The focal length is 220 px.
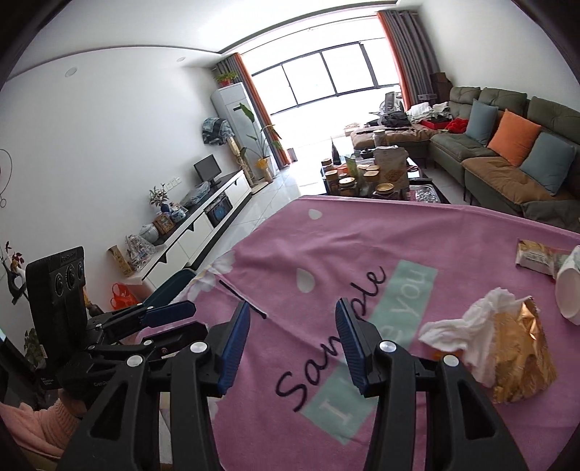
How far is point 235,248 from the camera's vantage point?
0.39 meters

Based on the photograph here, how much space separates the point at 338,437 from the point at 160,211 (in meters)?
2.44

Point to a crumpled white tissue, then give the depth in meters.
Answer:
(456, 325), 0.136 meters

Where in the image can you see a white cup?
(570, 286)

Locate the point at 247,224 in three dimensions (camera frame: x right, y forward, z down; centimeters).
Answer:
(-48.4, 240.9, -28.3)

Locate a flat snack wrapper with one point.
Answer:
[535,255]

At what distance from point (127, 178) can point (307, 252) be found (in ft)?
7.34

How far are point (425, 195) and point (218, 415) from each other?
106.7 centimetres

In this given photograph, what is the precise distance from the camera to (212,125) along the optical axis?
275.5 centimetres

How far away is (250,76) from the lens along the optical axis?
2.88m

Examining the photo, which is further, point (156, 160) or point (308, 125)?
point (308, 125)

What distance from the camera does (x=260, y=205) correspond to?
2.74 meters

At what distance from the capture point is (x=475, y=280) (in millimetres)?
180

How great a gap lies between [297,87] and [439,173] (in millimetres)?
3860

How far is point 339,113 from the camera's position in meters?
4.11

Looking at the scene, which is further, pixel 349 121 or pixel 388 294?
pixel 349 121

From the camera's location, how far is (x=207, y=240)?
2183mm

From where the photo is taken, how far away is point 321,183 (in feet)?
8.68

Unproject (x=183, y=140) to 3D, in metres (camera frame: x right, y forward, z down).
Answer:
(-1.404, 2.411, -1.435)

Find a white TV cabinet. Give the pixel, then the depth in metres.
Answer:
(195, 224), 2.048 metres

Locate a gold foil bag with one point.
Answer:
[522,358]
